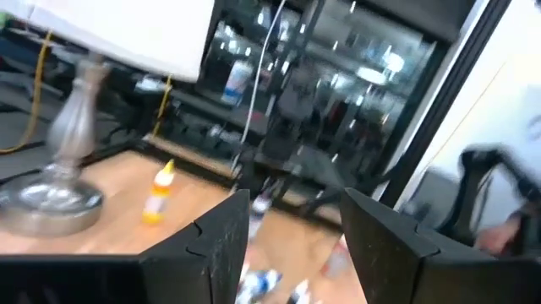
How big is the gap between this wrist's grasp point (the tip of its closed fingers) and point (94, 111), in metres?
0.390

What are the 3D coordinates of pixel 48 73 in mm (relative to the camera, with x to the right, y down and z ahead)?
(-1691, -625, 2044)

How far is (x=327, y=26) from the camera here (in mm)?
3304

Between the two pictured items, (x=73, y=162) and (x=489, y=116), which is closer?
(x=73, y=162)

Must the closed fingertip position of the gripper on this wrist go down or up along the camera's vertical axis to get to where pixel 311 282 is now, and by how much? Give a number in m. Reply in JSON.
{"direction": "down", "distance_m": 0.227}

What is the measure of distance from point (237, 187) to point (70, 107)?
17.64 inches

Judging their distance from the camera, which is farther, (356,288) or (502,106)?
(502,106)

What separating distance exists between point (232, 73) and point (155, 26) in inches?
48.55

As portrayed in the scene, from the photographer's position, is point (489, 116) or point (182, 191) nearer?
point (182, 191)

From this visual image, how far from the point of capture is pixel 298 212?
80.9 cm

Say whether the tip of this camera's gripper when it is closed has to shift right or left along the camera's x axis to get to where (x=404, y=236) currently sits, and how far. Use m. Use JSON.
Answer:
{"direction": "right", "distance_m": 0.023}

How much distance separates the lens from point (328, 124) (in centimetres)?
373.9

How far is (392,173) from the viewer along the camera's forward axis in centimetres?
77.5

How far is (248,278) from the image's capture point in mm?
413

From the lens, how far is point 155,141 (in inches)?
34.02

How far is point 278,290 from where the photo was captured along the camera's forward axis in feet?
1.527

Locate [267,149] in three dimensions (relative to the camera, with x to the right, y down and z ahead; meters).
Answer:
(-0.010, -0.011, 0.525)

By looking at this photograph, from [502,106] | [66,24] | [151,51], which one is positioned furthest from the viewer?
[502,106]

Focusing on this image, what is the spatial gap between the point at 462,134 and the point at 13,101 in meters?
4.714

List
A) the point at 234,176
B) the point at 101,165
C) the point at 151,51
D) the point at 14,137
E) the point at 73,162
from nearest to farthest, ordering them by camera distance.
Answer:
the point at 151,51 → the point at 73,162 → the point at 101,165 → the point at 234,176 → the point at 14,137

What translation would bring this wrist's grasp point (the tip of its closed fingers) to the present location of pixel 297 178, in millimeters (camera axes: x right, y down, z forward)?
(40, 26, 434)

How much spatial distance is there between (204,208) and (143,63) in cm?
40.6

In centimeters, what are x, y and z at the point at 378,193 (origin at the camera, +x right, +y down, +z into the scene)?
(30.5, 11.0, 79.0)

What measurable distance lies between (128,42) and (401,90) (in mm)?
3776

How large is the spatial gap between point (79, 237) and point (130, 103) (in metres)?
2.175

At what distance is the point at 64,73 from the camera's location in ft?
6.765

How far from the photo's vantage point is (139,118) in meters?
2.321
